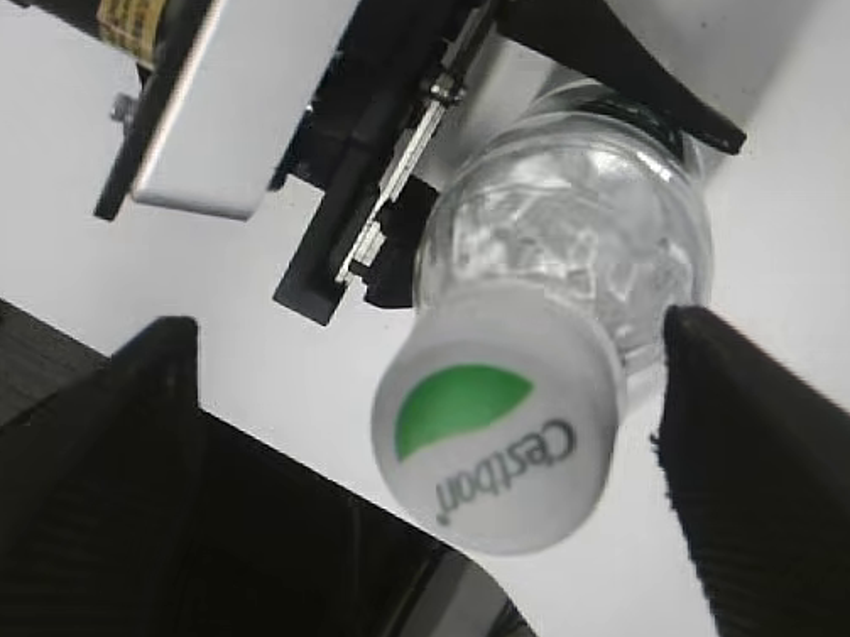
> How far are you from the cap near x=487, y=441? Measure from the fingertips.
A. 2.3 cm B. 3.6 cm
A.
